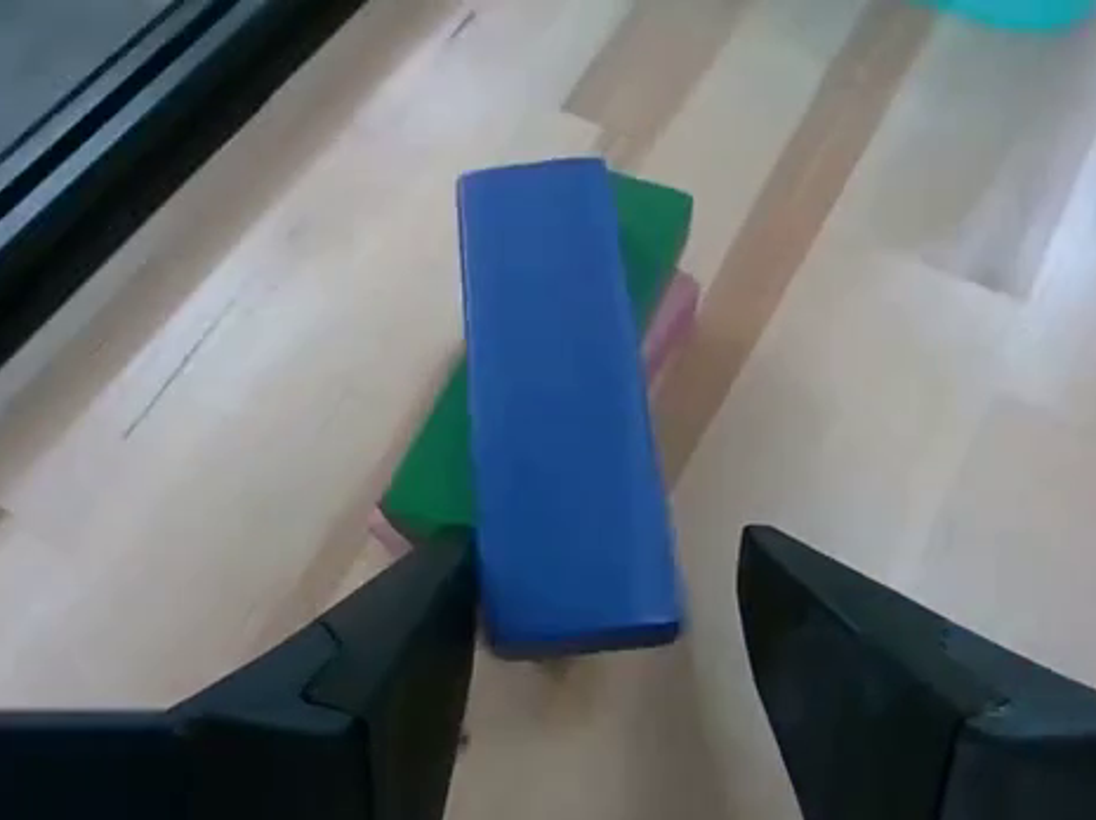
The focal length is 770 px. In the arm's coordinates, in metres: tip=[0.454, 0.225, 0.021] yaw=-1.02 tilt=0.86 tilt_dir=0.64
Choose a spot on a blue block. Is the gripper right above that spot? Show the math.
Blue block: pixel (576, 533)
Spot straight below the gripper: (618, 563)
Gap right in the image ≈ -0.004 m
Gap up in the image ≈ -0.005 m (as if seen from straight overhead; perspective puts the point's pixel above the landing spot)
Image right, in the arm's axes = (cos(yaw), sin(yaw)) = (cos(-1.02), sin(-1.02)) = (0.523, -0.852)
Image up, in the arm's axes = (-sin(yaw), cos(yaw)) = (0.852, 0.523)
Move = gap right × image right + gap up × image up = -0.004 × (0.523, -0.852) + (-0.005) × (0.852, 0.523) = (-0.006, 0.001) m
Goal = tip + move = (0.454, 0.225) + (-0.006, 0.001) = (0.448, 0.226) m
Length of the move = √((-0.006)² + 0.001²) = 0.006 m
Lined up (within 0.02 m)? 0.006 < 0.02, so yes
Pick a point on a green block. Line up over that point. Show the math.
Green block: pixel (430, 496)
Spot straight below the gripper: (618, 563)
Gap right in the image ≈ -0.025 m
Gap up in the image ≈ 0.007 m
Image right, in the arm's axes = (cos(yaw), sin(yaw)) = (cos(-1.02), sin(-1.02)) = (0.523, -0.852)
Image up, in the arm's axes = (-sin(yaw), cos(yaw)) = (0.852, 0.523)
Move = gap right × image right + gap up × image up = -0.025 × (0.523, -0.852) + 0.007 × (0.852, 0.523) = (-0.007, 0.025) m
Goal = tip + move = (0.454, 0.225) + (-0.007, 0.025) = (0.447, 0.250) m
Length of the move = √((-0.007)² + 0.025²) = 0.026 m
Lined up before moving (within 0.02 m)? 0.026 ≥ 0.02, so no
